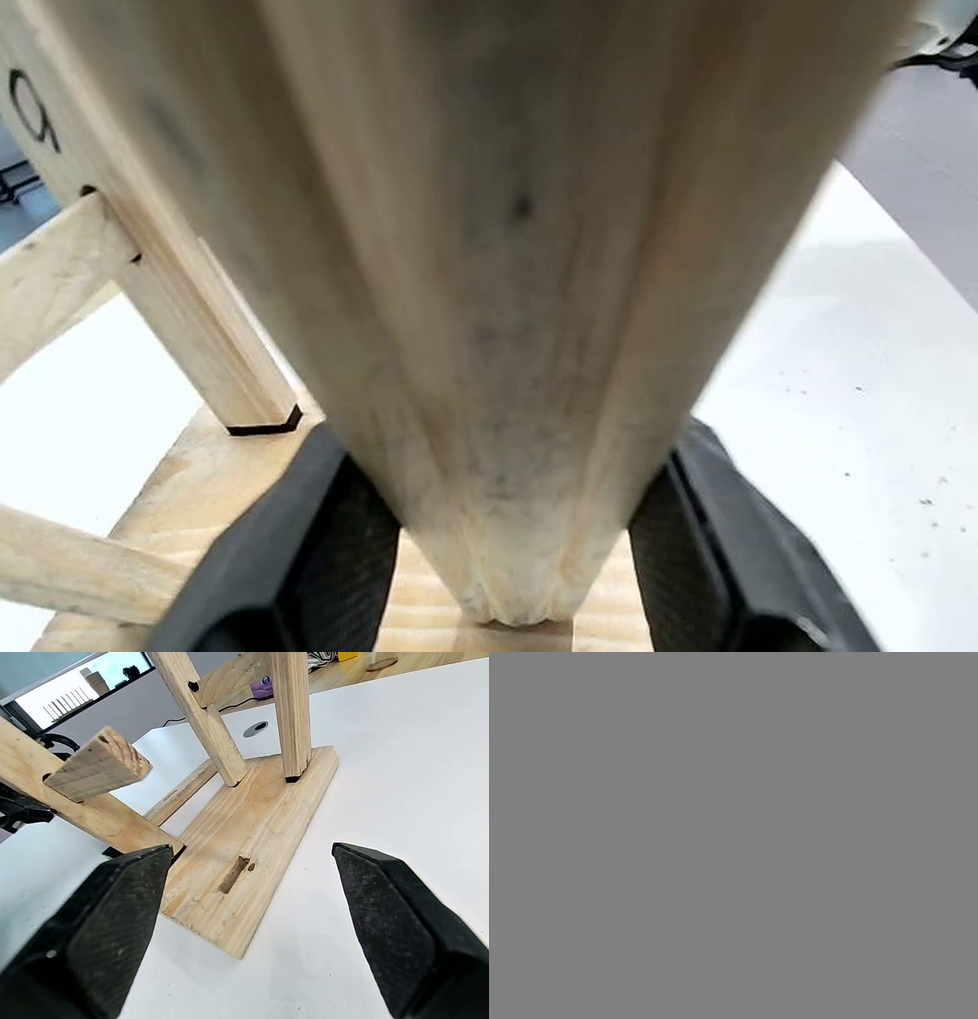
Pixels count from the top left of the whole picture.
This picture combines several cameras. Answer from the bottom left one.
> From this vantage point, how far off is the board @ (x=252, y=831)?
22.5 cm
> The spot at (x=123, y=882) nearer to the lens than the spot at (x=211, y=885)?
Yes
> Find the depth of the spot at (x=473, y=858).
14.6 cm
> Please tell me whether the spot at (x=307, y=987) or the spot at (x=468, y=669) is farther from the camera.
The spot at (x=468, y=669)
> What's the range from the camera to the spot at (x=314, y=788)?
23.4 cm
> Report the point-to-point distance between the board @ (x=252, y=831) and the spot at (x=468, y=669).
36.1 cm
> For this image, determine the depth of the spot at (x=201, y=704).
25.2 cm
> Straight-line distance, the spot at (x=211, y=885) to the spot at (x=314, y=788)?
13.8 cm
